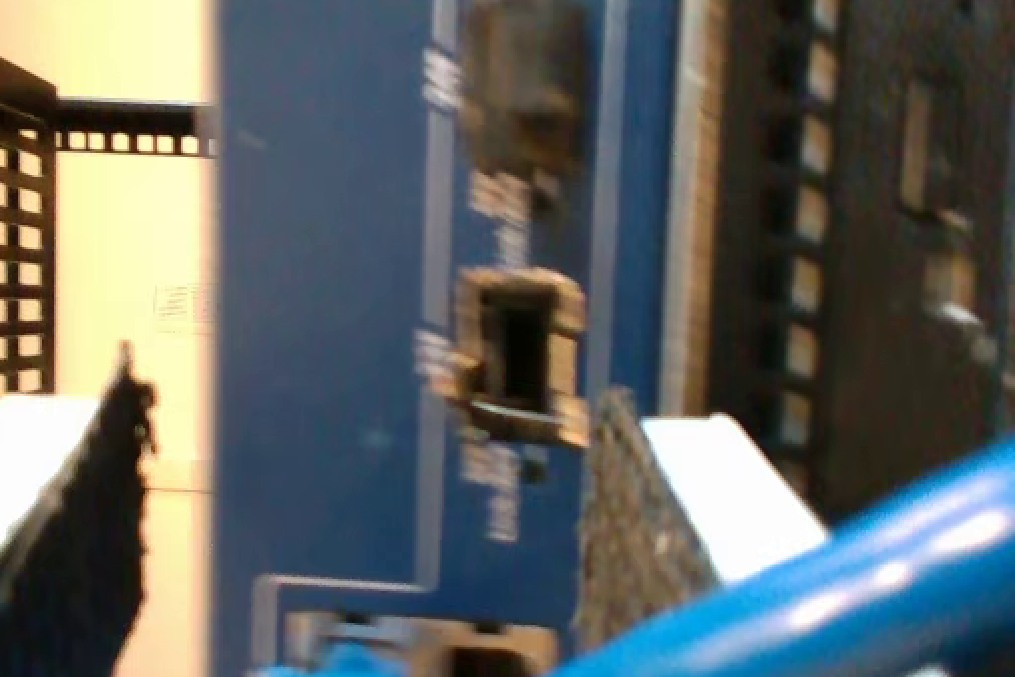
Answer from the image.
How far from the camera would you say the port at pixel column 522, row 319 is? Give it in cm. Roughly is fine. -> Approx. 13 centimeters.
